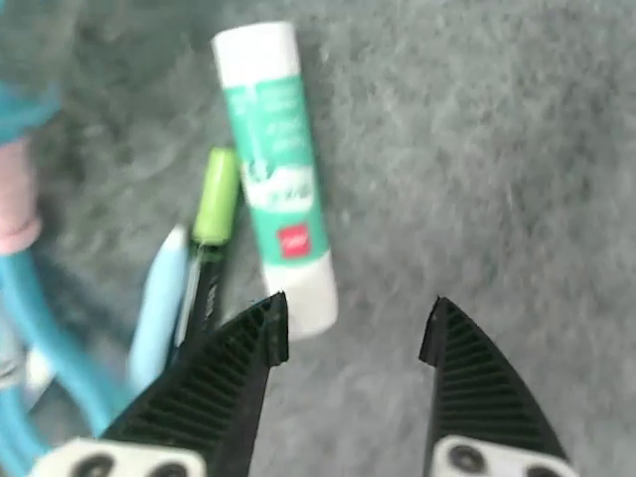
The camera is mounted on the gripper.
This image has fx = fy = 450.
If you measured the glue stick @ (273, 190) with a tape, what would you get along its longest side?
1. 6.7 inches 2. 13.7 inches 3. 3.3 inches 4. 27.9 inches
3.

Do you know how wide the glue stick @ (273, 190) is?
0.8 inches

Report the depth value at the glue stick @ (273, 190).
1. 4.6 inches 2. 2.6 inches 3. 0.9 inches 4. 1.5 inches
1.

